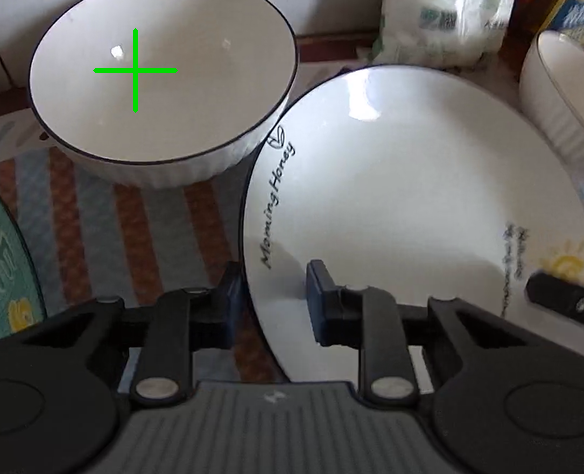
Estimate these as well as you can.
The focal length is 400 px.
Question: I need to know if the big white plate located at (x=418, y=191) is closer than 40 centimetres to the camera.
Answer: yes

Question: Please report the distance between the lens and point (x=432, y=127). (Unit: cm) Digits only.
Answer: 20.9

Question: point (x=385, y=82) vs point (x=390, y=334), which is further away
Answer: point (x=385, y=82)

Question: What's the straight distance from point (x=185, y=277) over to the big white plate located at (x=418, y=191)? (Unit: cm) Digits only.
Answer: 12.4

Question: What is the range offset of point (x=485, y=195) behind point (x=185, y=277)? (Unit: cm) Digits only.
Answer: 3.6

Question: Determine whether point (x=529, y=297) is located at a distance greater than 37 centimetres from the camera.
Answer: no

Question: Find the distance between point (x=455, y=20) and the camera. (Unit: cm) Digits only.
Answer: 20.5

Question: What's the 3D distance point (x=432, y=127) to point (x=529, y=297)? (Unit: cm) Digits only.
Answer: 10.8

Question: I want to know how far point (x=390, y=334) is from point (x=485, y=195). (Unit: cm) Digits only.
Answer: 15.9

